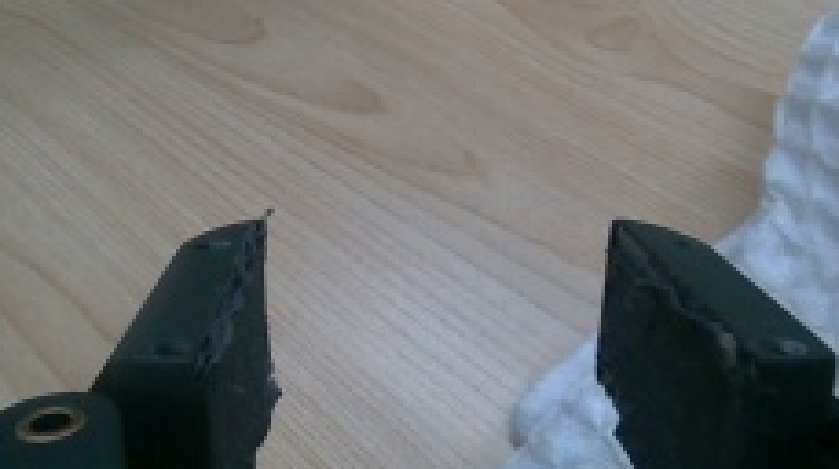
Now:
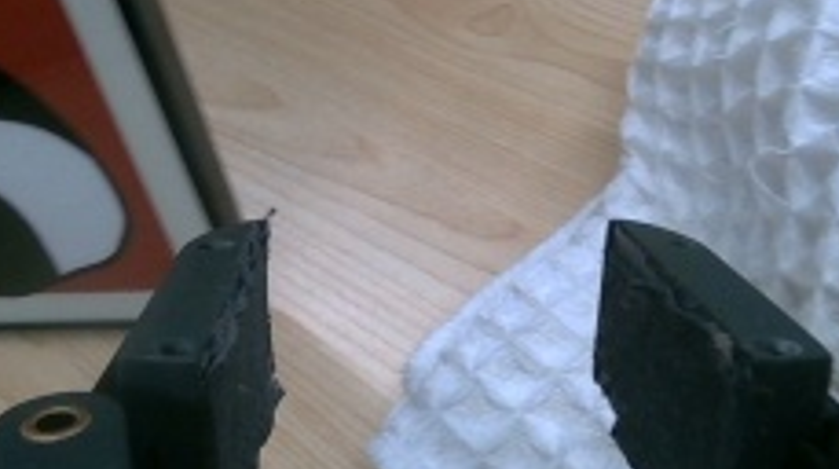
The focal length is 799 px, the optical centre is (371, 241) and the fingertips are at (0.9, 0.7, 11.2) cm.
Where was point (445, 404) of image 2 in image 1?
[569, 462]
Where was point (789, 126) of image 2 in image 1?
out of view
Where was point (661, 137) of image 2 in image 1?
[813, 183]
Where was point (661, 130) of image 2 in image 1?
[814, 175]
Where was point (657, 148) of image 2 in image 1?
[808, 195]
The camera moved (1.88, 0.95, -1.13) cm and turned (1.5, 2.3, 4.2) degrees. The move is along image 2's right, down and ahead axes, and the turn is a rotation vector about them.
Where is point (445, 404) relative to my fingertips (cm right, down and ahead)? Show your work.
In image 1: (569, 462)
Lens distortion: small
With the camera's turn undone = (569, 462) rotated by (-1.5, -2.3, -4.2) degrees = (553, 469)
Disparity in x = 553 - 445 = 108 px
Pixels from centre = 553 - 371 = 182 px
Depth = (focal length · move right - pixels from centre · move ahead) / disparity = (799 · 1.88 - 182 · (-1.13)) / 108 = (1502.12 - (-205.66)) / 108 = 1707.78 / 108 = 15.8 cm
Right of the camera = (x - centre x) · depth / focal length = (445 - 371) · 15.8 / 799 = 1.5 cm
Down from the camera = (y - centre y) · depth / focal length = (404 - 241) · 15.8 / 799 = 3.2 cm
From the fingertips = (right, down, depth) - fingertips = (1.5, 3.2, 15.8) - (0.9, 0.7, 11.2) = (0.6, 2.5, 4.6) cm
Is that point where the fingertips would close? no
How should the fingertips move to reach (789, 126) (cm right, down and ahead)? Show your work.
In image 1: out of view, so can't triangulate
Depth by eye ≈ 13.8 cm
Right of the camera = (x - centre x) · depth / focal length = (789 - 371) · 13.8 / 799 = 7.2 cm
Down from the camera = (y - centre y) · depth / focal length = (126 - 241) · 13.8 / 799 = -2.0 cm
From the fingertips = (right, down, depth) - fingertips = (7.2, -2.0, 13.8) - (0.9, 0.7, 11.2) = (6.3, -2.7, 2.6) cm
Is that point where the fingertips would close? no
